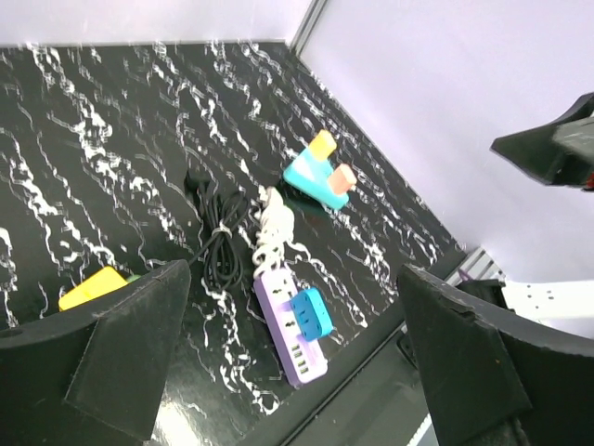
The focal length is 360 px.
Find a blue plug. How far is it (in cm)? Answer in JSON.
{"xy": [308, 306], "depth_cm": 48.1}
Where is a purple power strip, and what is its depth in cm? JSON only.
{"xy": [303, 361], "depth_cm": 48.8}
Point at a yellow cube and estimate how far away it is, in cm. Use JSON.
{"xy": [106, 281], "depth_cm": 37.3}
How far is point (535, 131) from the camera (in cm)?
36.7
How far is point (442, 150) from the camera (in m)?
0.842
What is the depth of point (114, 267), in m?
0.475
